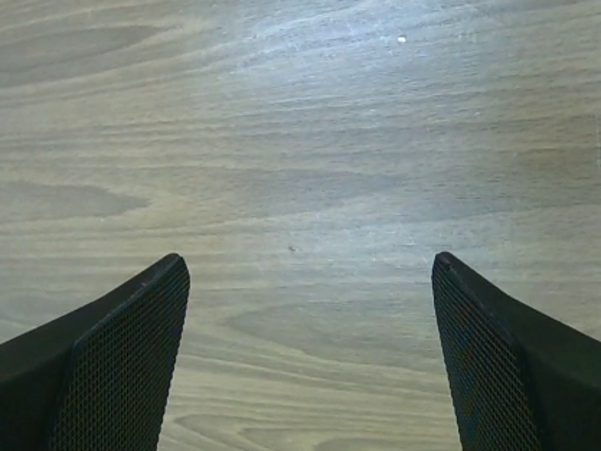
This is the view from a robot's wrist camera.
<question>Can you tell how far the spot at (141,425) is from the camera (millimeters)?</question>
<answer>116 mm</answer>
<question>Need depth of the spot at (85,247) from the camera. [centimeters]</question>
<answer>31.9 cm</answer>
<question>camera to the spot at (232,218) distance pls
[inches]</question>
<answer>10.4 in</answer>
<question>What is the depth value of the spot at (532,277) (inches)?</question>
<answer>8.2 in</answer>
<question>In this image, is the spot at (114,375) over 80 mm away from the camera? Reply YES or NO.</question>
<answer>YES</answer>
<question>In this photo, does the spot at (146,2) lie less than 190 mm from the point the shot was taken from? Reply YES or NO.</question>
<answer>NO</answer>
